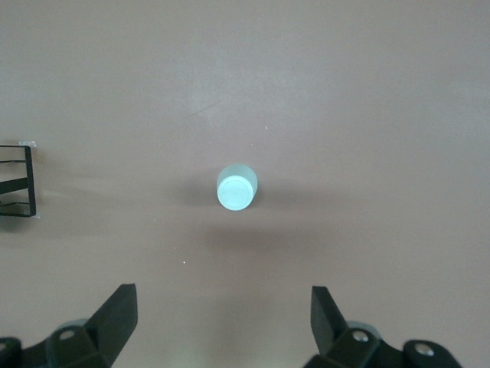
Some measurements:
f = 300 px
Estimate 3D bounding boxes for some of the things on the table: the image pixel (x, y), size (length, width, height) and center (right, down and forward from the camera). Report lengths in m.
- light blue cup: [236, 184], [0.064, 0.064, 0.085], [-0.011, 0.002, 0.502] m

